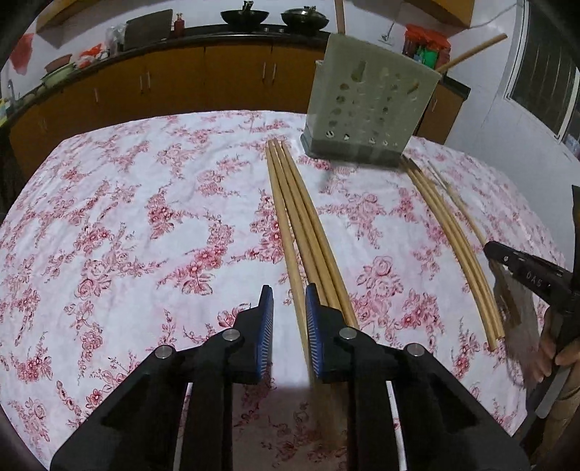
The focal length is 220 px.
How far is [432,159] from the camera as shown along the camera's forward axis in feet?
1.064

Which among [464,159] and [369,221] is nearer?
[369,221]

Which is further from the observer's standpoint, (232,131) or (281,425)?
(232,131)

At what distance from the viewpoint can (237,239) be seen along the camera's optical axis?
159mm

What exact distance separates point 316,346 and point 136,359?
106mm

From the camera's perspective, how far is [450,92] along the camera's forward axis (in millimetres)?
1131

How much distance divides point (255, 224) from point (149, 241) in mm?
84

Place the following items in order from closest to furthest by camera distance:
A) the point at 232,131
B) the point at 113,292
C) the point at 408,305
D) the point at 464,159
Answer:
the point at 113,292
the point at 408,305
the point at 232,131
the point at 464,159

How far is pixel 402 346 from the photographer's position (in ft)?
0.397

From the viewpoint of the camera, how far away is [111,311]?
0.106 meters

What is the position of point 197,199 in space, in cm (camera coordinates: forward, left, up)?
(17.9, 7.9, 3.1)

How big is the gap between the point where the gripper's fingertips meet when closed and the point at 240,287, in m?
0.031

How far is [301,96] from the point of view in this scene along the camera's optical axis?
3.927 ft

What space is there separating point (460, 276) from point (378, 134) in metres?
0.180

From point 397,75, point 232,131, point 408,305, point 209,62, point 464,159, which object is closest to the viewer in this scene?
point 408,305

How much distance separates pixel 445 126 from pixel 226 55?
68.48 inches

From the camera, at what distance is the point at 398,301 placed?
14.3 centimetres

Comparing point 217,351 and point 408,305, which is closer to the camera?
point 217,351

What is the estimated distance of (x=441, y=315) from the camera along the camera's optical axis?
13.8 centimetres

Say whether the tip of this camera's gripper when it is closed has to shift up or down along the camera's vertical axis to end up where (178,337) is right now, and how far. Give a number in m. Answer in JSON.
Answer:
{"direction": "down", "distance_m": 0.024}

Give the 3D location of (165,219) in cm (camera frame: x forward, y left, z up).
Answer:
(16.0, 10.0, 1.2)

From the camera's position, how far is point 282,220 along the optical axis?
174 mm

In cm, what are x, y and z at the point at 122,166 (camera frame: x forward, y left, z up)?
(19.7, 19.4, 8.0)

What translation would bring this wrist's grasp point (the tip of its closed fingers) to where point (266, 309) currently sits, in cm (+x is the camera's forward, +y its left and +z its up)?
(-3.4, 1.0, 0.2)

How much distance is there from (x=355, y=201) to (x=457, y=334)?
15.3cm

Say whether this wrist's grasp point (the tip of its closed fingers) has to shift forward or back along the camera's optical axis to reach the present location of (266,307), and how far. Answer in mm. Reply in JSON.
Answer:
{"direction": "back", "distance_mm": 34}

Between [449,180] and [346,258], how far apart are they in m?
0.276
